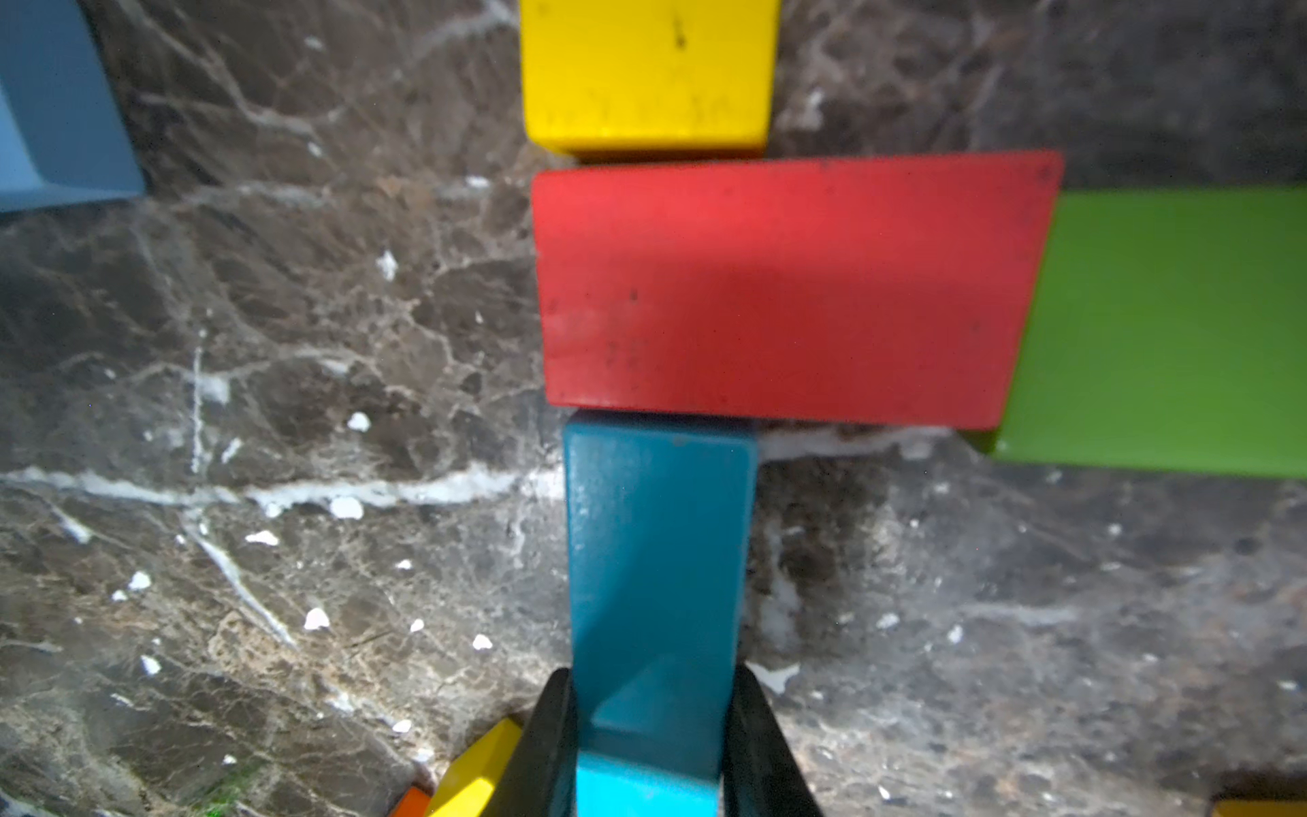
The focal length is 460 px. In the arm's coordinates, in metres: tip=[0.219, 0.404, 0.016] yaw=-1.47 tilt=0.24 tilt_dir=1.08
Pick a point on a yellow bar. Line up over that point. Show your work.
Yellow bar: at (648, 69)
Spot straight below the gripper: (650, 676)
Offset right in the picture ≈ 0.002 m
Offset up in the picture ≈ 0.096 m
Picture right, in the arm's axes = (cos(yaw), sin(yaw)) = (cos(-1.47), sin(-1.47)) = (0.101, -0.995)
Picture up, in the arm's axes = (-sin(yaw), cos(yaw)) = (0.995, 0.101)
Move = offset right × picture right + offset up × picture up = 0.002 × (0.101, -0.995) + 0.096 × (0.995, 0.101) = (0.096, 0.008) m
New position = tip + move = (0.219, 0.404) + (0.096, 0.008) = (0.315, 0.412) m
Length of the move = √(0.096² + 0.008²) = 0.096 m
Lined up before the move (within 0.02 m)? 0.096 ≥ 0.02, so no
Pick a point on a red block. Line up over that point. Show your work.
Red block: at (784, 291)
Spot straight below the gripper: (650, 676)
Offset right in the picture ≈ 0.018 m
Offset up in the picture ≈ 0.074 m
Picture right, in the arm's axes = (cos(yaw), sin(yaw)) = (cos(-1.47), sin(-1.47)) = (0.101, -0.995)
Picture up, in the arm's axes = (-sin(yaw), cos(yaw)) = (0.995, 0.101)
Move = offset right × picture right + offset up × picture up = 0.018 × (0.101, -0.995) + 0.074 × (0.995, 0.101) = (0.075, -0.010) m
New position = tip + move = (0.219, 0.404) + (0.075, -0.010) = (0.294, 0.394) m
Length of the move = √(0.075² + (-0.010)²) = 0.076 m
Lined up before the move (within 0.02 m)? 0.076 ≥ 0.02, so no
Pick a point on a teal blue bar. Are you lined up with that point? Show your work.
Teal blue bar: at (658, 553)
Spot straight below the gripper: (650, 676)
Offset right in the picture ≈ 0.004 m
Offset up in the picture ≈ 0.039 m
Picture right, in the arm's axes = (cos(yaw), sin(yaw)) = (cos(-1.47), sin(-1.47)) = (0.101, -0.995)
Picture up, in the arm's axes = (-sin(yaw), cos(yaw)) = (0.995, 0.101)
Move = offset right × picture right + offset up × picture up = 0.004 × (0.101, -0.995) + 0.039 × (0.995, 0.101) = (0.039, 0.000) m
New position = tip + move = (0.219, 0.404) + (0.039, 0.000) = (0.258, 0.404) m
Length of the move = √(0.039² + 0.000²) = 0.039 m
Lined up (within 0.02 m)? 0.039 ≥ 0.02, so no
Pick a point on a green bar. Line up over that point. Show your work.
Green bar: at (1158, 331)
Spot straight below the gripper: (650, 676)
Offset right in the picture ≈ 0.059 m
Offset up in the picture ≈ 0.070 m
Picture right, in the arm's axes = (cos(yaw), sin(yaw)) = (cos(-1.47), sin(-1.47)) = (0.101, -0.995)
Picture up, in the arm's axes = (-sin(yaw), cos(yaw)) = (0.995, 0.101)
Move = offset right × picture right + offset up × picture up = 0.059 × (0.101, -0.995) + 0.070 × (0.995, 0.101) = (0.076, -0.052) m
New position = tip + move = (0.219, 0.404) + (0.076, -0.052) = (0.295, 0.352) m
Length of the move = √(0.076² + (-0.052)²) = 0.092 m
Lined up before the move (within 0.02 m)? 0.092 ≥ 0.02, so no
